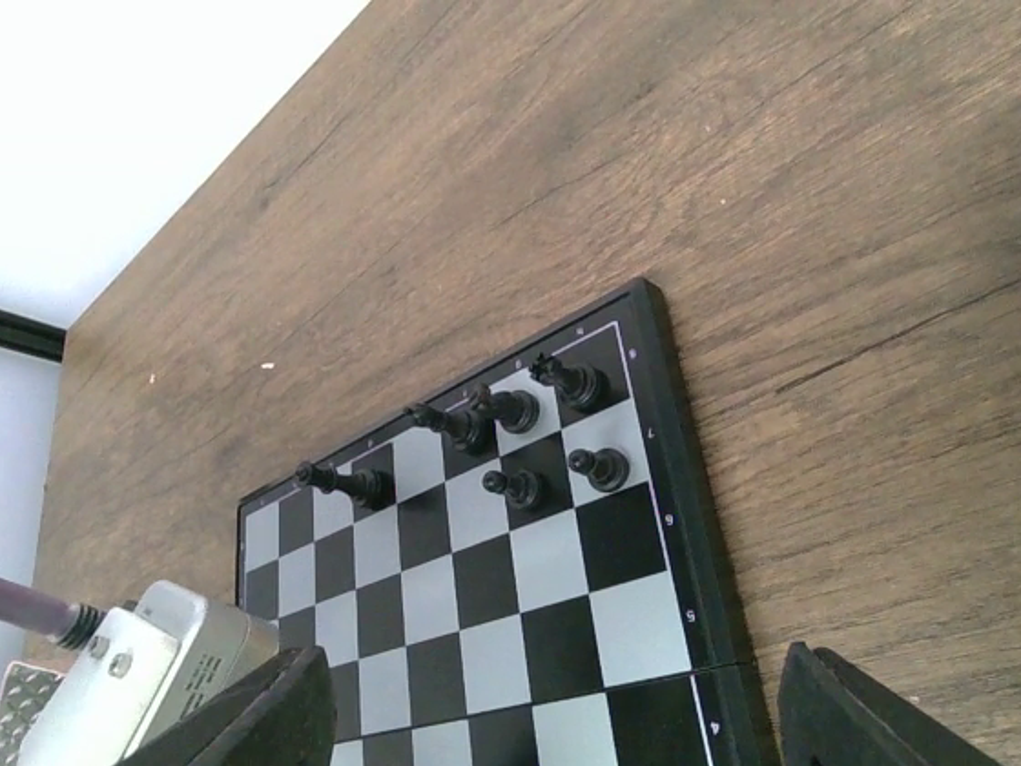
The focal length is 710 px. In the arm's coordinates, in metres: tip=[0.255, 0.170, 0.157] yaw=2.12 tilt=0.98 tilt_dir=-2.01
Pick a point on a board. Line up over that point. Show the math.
Board: pixel (547, 621)
Going straight down, the gripper lands at: (876, 688)
Error right in the picture ≈ -0.105 m
Error up in the picture ≈ 0.022 m
Picture right, in the arm's axes = (cos(yaw), sin(yaw)) = (cos(2.12), sin(2.12)) = (-0.522, 0.853)
Picture up, in the arm's axes = (-sin(yaw), cos(yaw)) = (-0.853, -0.522)
Move = error right × picture right + error up × picture up = -0.105 × (-0.522, 0.853) + 0.022 × (-0.853, -0.522) = (0.036, -0.101) m
New position = tip + move = (0.255, 0.170) + (0.036, -0.101) = (0.291, 0.069) m
Length of the move = √(0.036² + (-0.101)²) = 0.107 m
Lined up before moving (within 0.02 m)? 0.107 ≥ 0.02, so no
